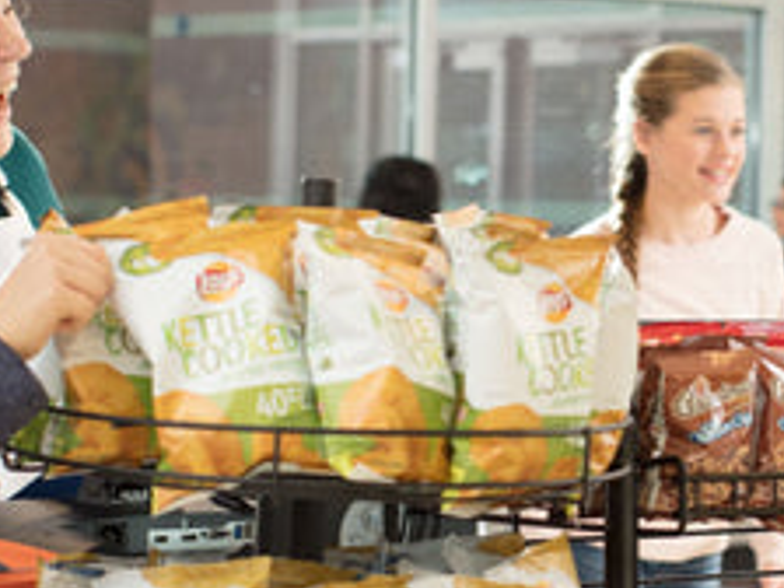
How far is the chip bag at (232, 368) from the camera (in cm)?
153.4
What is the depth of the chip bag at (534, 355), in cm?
156.1
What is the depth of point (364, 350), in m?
1.529
